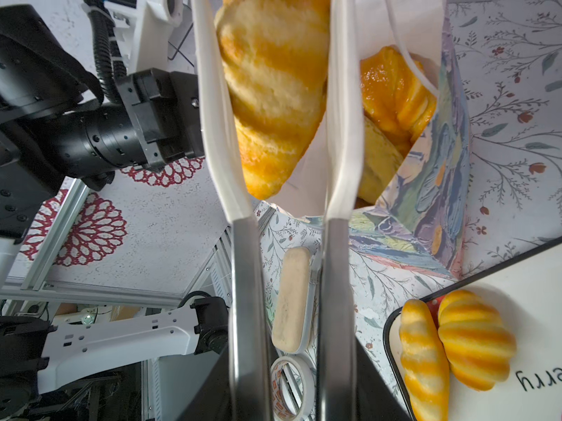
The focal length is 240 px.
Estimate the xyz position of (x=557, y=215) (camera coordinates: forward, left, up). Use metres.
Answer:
(0.255, -0.323, -0.006)

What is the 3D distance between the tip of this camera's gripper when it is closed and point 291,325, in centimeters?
35.5

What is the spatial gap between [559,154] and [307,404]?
19.00 inches

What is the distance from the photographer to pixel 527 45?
32.5 centimetres

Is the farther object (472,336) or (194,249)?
(194,249)

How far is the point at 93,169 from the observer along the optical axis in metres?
0.230

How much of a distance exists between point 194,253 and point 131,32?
0.637 metres

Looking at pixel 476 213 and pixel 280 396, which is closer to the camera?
pixel 476 213

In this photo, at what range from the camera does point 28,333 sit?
1.087ft

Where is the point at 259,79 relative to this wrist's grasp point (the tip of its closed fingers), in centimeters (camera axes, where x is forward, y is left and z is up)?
(0.2, 1.3, 10.0)

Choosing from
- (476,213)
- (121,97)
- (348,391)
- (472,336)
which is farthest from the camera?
(476,213)

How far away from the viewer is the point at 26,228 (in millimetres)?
222

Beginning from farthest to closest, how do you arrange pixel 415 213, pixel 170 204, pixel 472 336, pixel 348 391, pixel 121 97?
pixel 170 204
pixel 472 336
pixel 121 97
pixel 415 213
pixel 348 391

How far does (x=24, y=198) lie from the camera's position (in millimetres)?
207

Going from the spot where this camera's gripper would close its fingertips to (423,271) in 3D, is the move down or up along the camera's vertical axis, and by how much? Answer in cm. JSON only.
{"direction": "down", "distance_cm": 2.8}

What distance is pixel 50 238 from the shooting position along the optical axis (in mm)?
536

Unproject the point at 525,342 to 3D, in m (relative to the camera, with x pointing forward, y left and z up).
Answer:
(0.243, -0.267, -0.135)

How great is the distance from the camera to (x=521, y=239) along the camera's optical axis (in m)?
0.271

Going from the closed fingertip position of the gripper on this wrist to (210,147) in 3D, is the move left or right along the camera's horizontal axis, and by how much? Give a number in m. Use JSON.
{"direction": "left", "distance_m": 0.026}

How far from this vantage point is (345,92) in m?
0.073

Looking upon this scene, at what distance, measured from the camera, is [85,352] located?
339 millimetres

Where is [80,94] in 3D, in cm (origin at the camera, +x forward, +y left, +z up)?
(21.0, 17.0, 9.4)

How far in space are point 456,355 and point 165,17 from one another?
415 millimetres

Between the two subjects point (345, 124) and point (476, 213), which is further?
point (476, 213)

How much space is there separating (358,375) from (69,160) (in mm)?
271

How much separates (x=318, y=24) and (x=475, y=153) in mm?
366

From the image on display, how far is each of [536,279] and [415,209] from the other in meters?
0.231
